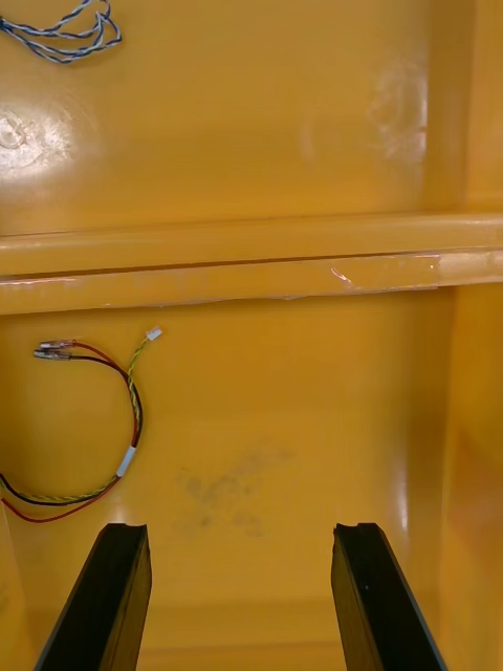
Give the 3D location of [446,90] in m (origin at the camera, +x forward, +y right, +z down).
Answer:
(0.223, 0.111, -0.133)

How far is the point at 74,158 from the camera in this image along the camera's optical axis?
0.753ft

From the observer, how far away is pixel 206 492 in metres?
0.277

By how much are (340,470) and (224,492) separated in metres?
0.078

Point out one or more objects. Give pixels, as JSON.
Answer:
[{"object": "spare cable", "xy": [135, 414]}]

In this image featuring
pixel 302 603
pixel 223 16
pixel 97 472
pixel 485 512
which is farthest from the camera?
pixel 302 603

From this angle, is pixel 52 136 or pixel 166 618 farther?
pixel 166 618

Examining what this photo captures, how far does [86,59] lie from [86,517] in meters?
0.280

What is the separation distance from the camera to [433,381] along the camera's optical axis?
0.855 feet

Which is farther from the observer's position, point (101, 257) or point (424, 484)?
point (424, 484)

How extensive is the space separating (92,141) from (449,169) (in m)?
0.201

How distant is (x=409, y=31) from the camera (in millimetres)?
216

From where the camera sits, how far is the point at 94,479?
0.275 meters

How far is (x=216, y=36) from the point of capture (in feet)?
0.708

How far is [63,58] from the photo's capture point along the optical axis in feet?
0.710

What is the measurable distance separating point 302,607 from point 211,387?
18.2 cm

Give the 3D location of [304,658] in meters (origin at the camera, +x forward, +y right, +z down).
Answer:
(0.302, 0.046, 0.239)

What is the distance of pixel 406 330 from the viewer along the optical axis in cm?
25.3
